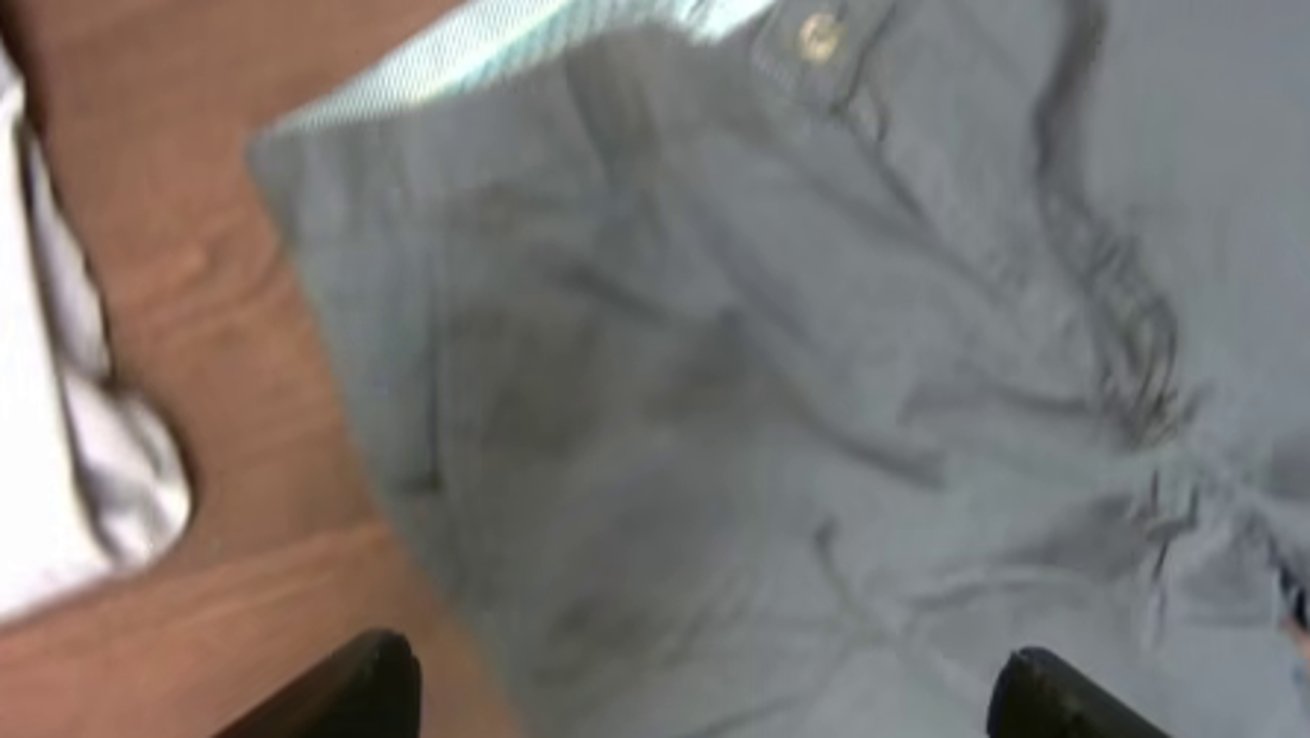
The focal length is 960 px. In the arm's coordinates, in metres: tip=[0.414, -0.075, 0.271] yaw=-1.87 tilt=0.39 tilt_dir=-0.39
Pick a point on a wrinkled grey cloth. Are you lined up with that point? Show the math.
Wrinkled grey cloth: pixel (1050, 324)
Going straight down, the gripper lands at: (682, 382)
Error right in the image ≈ 0.144 m
Error up in the image ≈ 0.025 m
Image right, in the arm's axes = (cos(yaw), sin(yaw)) = (cos(-1.87), sin(-1.87)) = (-0.295, -0.956)
Image up, in the arm's axes = (-sin(yaw), cos(yaw)) = (0.956, -0.295)
Move = error right × image right + error up × image up = 0.144 × (-0.295, -0.956) + 0.025 × (0.956, -0.295) = (-0.019, -0.145) m
Target = tip + move = (0.414, -0.075) + (-0.019, -0.145) = (0.395, -0.220) m
Distance to move = √((-0.019)² + (-0.145)²) = 0.146 m
Lined up (within 0.02 m)? 0.146 ≥ 0.02, so no
